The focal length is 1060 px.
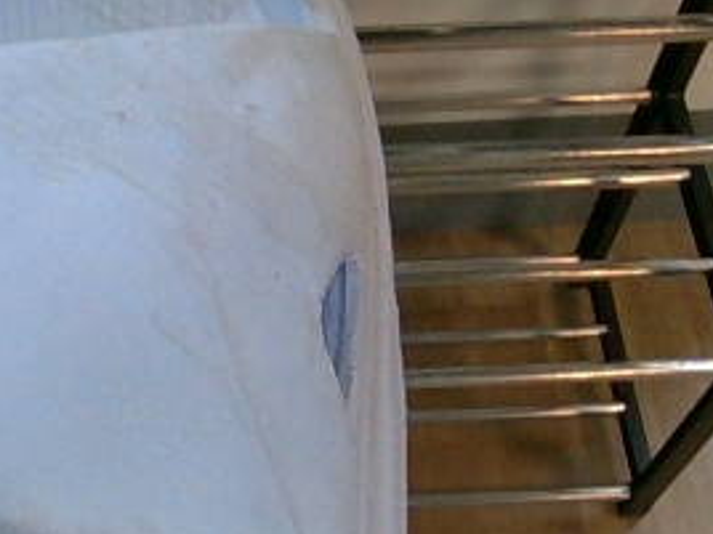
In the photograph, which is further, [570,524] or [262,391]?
[570,524]

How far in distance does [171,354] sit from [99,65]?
37 mm

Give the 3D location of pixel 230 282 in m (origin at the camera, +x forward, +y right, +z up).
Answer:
(0.091, -0.011, -0.001)

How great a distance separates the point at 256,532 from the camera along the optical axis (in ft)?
0.248

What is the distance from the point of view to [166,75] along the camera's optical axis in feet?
0.351

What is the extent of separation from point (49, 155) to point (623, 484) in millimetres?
631

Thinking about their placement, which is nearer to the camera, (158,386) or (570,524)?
(158,386)

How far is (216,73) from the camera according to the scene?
0.112m

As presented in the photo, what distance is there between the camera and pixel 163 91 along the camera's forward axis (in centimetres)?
10.5

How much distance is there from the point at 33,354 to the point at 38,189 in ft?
0.062

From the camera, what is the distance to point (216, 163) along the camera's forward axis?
10.1 centimetres

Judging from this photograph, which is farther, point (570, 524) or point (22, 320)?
point (570, 524)

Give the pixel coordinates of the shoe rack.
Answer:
[597, 147]

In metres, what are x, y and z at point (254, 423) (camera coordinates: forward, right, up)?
(0.082, -0.008, -0.012)

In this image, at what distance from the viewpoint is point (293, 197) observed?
10.7cm

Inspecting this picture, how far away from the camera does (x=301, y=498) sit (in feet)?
0.267

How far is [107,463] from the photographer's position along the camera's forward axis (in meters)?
0.071
